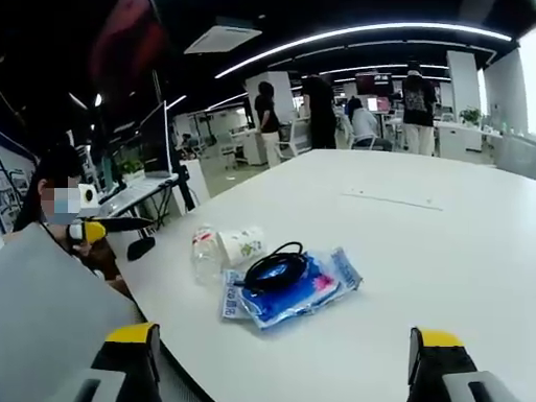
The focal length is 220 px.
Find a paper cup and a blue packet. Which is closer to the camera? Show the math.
Paper cup: at (245, 244), depth ≈ 39.1 cm
Blue packet: at (328, 278), depth ≈ 32.2 cm
Compare the depths: 32.2 < 39.1
Closer to the camera: blue packet
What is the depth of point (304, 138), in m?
2.978
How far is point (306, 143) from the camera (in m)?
3.021
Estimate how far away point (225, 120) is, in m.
5.131
